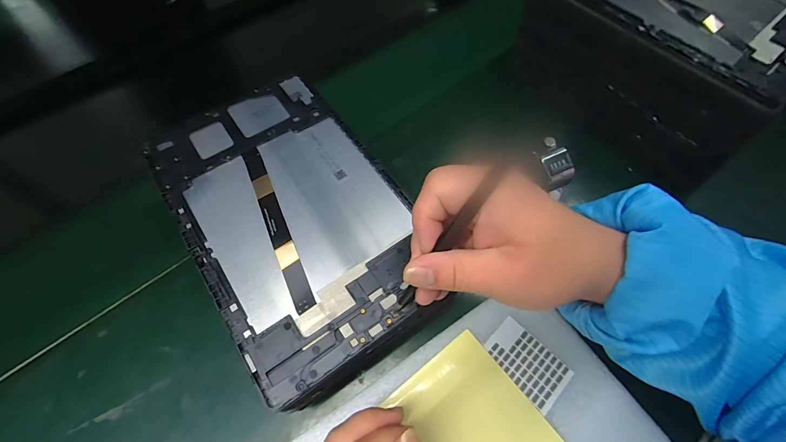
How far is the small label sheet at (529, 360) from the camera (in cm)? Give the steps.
Endpoints: (495, 330), (559, 394)
Actual size ≈ 7.2 cm
Apparent size = √((559 - 495)² + (394 - 330)²) = 91 px
Focal length ≈ 360 px
Distance = focal length × actual size / apparent size = 360 × 7.2 / 91 = 28.5 cm
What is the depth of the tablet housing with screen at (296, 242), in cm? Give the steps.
Endpoints: (240, 99), (370, 367)
Actual size ≈ 22.2 cm
Apparent size = √((370 - 240)² + (367 - 99)²) = 298 px
Distance = focal length × actual size / apparent size = 360 × 22.2 / 298 = 26.8 cm
